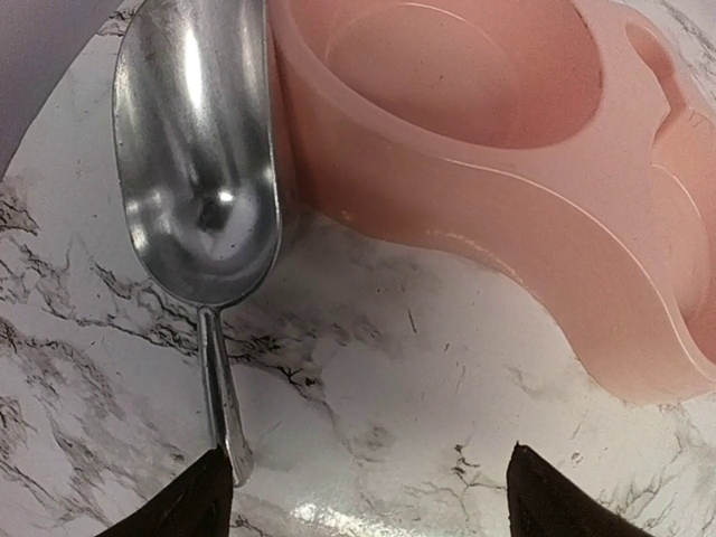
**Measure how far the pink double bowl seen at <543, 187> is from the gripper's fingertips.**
Approx. 95mm

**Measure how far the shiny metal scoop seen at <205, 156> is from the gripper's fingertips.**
Approx. 103mm

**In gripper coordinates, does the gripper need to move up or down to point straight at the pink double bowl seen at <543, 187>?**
Up

